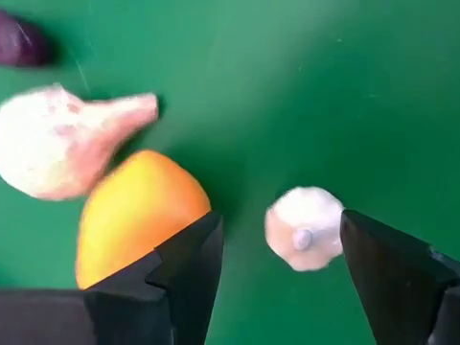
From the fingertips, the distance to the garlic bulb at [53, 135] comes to 9.4 cm.
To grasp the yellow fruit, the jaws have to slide left.
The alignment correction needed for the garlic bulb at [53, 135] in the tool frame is 8.7 cm left and 3.0 cm up.
